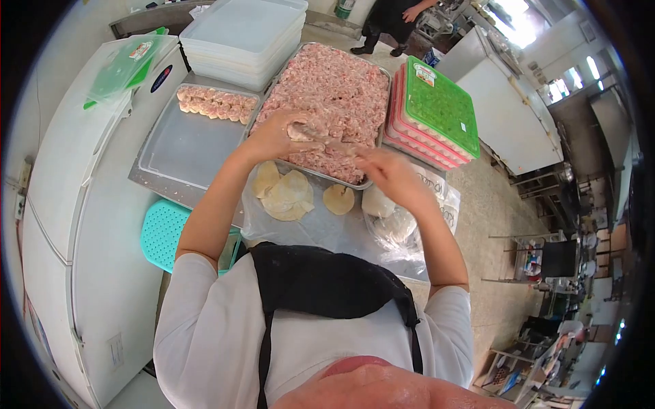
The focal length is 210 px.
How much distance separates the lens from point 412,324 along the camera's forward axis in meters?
0.227

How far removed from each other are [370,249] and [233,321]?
0.442 meters

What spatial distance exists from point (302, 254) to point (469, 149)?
1.815 feet

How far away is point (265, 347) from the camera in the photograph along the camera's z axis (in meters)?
0.162

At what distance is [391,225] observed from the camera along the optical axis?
498 millimetres

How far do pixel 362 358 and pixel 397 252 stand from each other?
0.480 meters

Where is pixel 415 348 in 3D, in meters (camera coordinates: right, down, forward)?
(0.109, 0.171, 0.196)

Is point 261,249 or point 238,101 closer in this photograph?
point 261,249

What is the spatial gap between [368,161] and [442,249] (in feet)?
0.626

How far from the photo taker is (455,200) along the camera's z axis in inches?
21.89

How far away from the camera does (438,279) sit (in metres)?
0.333

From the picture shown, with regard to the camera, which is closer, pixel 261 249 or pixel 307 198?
pixel 261 249

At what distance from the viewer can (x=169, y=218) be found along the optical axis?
65.3 cm

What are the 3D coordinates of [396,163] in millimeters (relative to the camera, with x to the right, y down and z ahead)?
(105, -64, 293)

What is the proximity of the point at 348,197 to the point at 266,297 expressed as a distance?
396 millimetres

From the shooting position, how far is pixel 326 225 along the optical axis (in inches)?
21.48

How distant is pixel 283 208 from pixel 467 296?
17.61 inches

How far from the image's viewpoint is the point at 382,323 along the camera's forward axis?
0.223 metres

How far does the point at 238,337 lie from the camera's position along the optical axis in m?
0.162

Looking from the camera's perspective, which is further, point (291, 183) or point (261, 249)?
point (291, 183)

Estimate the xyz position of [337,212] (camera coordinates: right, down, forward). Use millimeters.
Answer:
(31, 13, 556)
